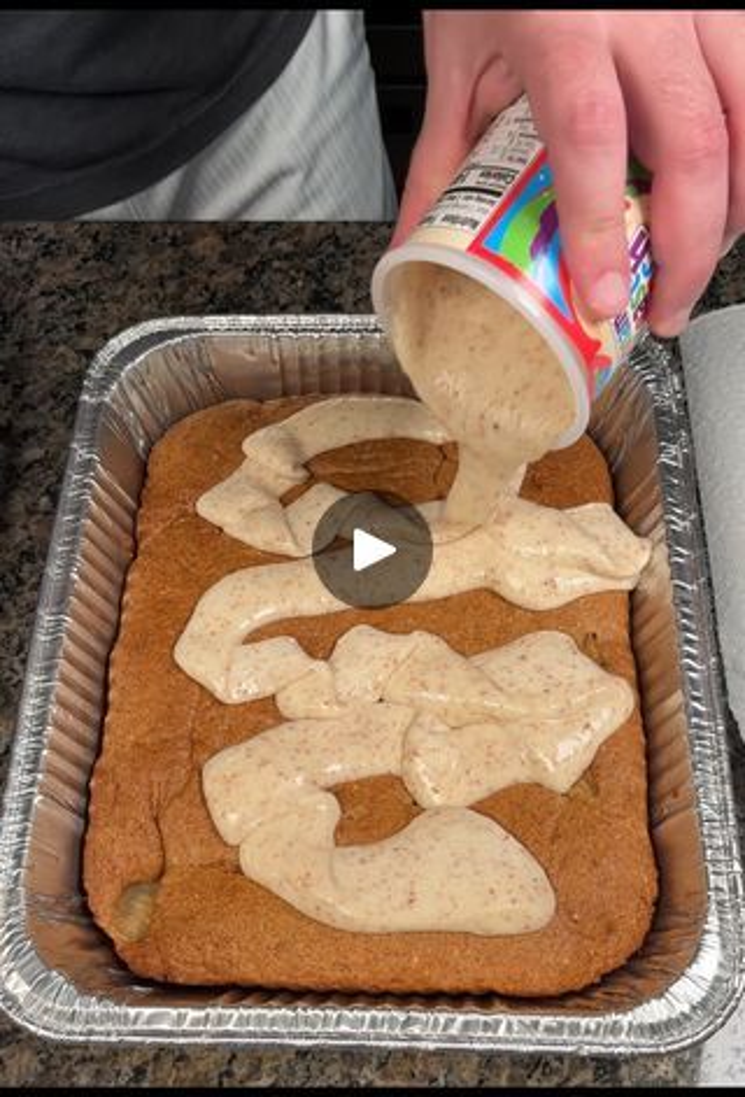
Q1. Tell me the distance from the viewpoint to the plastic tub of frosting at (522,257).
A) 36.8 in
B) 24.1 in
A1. B) 24.1 in

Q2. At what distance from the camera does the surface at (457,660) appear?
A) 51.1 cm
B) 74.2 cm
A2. B) 74.2 cm

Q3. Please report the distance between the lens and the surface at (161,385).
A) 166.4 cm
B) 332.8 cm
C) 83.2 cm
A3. C) 83.2 cm

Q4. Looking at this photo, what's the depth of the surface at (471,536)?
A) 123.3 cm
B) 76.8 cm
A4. B) 76.8 cm

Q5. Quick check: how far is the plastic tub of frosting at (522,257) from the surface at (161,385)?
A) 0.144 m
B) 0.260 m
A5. B) 0.260 m

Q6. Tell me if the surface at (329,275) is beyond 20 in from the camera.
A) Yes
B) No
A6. A) Yes

